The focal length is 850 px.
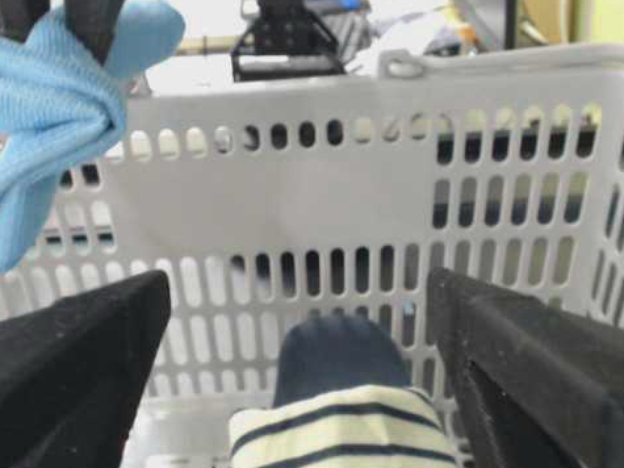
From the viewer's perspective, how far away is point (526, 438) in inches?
4.89

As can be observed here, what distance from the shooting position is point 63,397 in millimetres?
100

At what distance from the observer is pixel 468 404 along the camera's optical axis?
133 millimetres

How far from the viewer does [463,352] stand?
13.3 centimetres

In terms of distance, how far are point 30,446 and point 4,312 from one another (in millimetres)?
464

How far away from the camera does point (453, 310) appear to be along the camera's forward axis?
0.447 ft

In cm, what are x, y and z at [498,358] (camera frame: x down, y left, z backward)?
(1.7, -2.5, -11.5)

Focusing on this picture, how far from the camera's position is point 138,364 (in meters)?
0.136

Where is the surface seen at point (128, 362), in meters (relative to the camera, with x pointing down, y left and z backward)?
(0.020, 0.028, -0.130)

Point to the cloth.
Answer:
[32, 96]

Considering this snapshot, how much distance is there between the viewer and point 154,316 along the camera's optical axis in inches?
5.70

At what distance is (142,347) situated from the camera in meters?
0.136
